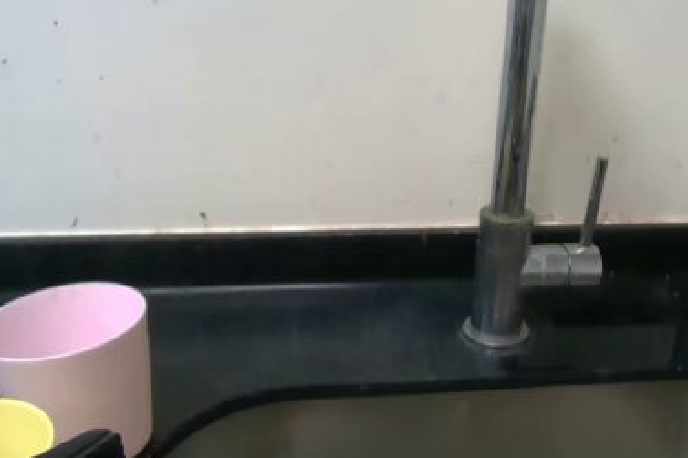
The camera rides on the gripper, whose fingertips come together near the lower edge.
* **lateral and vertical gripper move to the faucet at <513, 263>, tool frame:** 6.1 cm right, 11.7 cm down.
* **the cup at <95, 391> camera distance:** 28.2 cm.
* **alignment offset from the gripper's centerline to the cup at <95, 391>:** 15.5 cm left, 11.1 cm down.
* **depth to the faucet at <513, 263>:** 40.8 cm.
